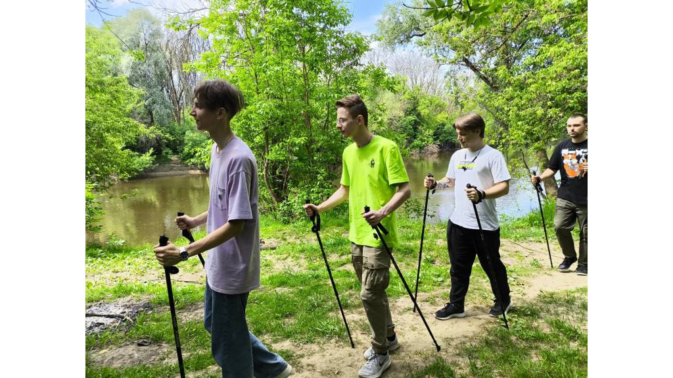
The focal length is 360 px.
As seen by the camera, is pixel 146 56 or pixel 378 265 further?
pixel 146 56

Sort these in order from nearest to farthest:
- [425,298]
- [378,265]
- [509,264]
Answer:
[378,265] < [425,298] < [509,264]

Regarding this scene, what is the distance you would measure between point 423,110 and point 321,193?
916 centimetres

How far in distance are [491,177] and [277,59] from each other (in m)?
6.20

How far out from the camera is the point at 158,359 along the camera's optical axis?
3.00m

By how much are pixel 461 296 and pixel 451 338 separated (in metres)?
0.49

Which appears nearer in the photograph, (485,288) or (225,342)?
(225,342)

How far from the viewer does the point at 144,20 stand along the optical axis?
1916 centimetres

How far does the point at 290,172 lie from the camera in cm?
975

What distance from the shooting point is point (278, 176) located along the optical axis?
1011 cm

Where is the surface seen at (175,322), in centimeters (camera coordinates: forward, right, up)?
(207, -92, -77)

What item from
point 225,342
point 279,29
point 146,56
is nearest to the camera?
point 225,342

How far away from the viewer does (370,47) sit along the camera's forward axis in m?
9.09

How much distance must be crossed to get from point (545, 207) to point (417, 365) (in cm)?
736

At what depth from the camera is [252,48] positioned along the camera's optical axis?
8570 mm

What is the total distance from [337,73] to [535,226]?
576 cm

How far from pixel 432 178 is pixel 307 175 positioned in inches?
256

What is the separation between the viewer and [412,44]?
14.5 meters

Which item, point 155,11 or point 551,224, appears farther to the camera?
point 155,11

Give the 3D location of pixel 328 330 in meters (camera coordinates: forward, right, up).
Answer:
(3.33, -0.07, -1.30)

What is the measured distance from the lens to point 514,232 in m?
7.30

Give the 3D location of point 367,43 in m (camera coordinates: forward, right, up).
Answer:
(8.89, 0.77, 3.60)

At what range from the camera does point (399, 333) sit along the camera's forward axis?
3.28 m
